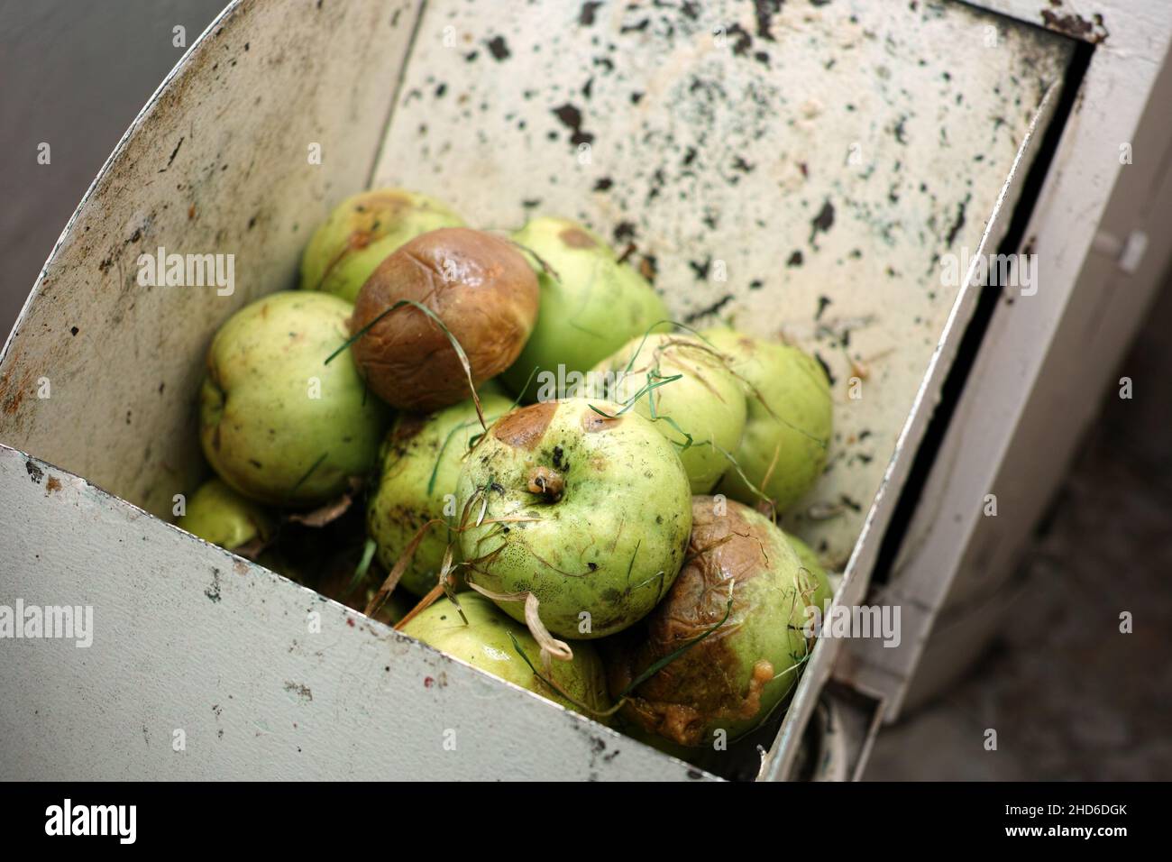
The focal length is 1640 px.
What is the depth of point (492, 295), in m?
0.583
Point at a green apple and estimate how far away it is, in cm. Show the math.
Location: (729, 632)
Opposite edges: (663, 736), (776, 527)
Apparent span = sqrt((776 - 663)^2 + (736 - 527)^2) = 238 px
True span ≈ 7.8 cm
Distance from the camera = focal length * true span / apparent span = 1640 * 7.8 / 238 = 53.7 cm
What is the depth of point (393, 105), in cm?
71.9
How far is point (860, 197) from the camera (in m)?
0.652
